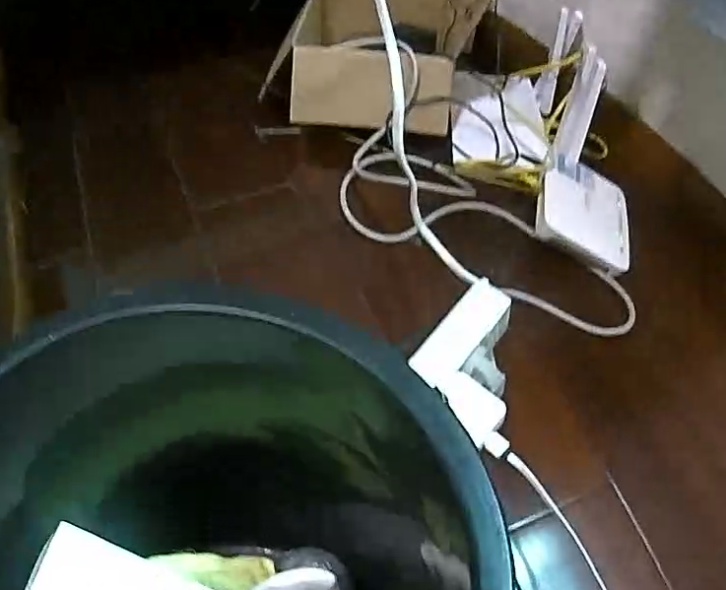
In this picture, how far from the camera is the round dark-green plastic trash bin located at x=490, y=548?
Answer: ~0.183 m.
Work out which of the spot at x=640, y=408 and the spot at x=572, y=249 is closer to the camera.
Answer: The spot at x=640, y=408.
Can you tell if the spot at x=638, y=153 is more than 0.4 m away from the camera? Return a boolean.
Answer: True
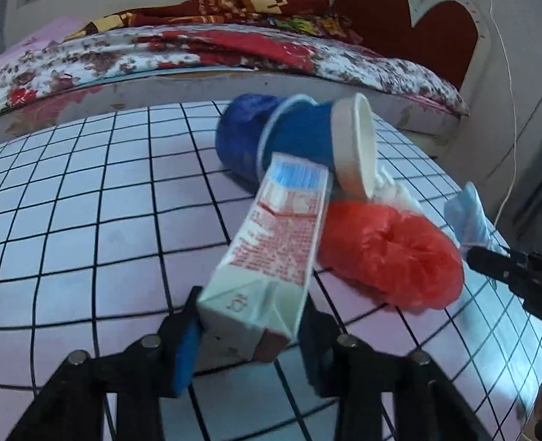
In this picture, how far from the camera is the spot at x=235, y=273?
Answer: ~0.095 m.
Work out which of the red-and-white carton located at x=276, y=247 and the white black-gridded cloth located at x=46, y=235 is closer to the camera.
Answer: The red-and-white carton.
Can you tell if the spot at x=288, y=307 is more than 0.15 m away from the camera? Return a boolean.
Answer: False
